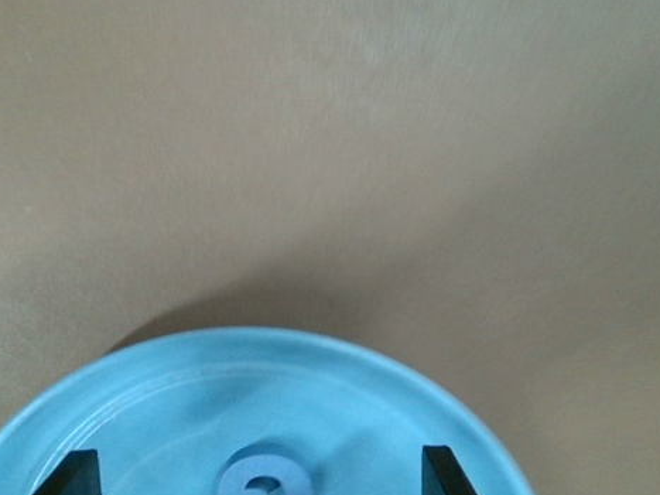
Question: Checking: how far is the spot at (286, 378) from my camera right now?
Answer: 17.6 cm

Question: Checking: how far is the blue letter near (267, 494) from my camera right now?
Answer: 17.7 cm

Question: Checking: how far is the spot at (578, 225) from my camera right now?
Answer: 18.9 cm

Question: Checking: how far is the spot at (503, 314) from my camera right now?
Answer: 19.0 cm

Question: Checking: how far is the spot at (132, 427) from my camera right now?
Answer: 17.5 cm

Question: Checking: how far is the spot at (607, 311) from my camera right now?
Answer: 19.3 cm

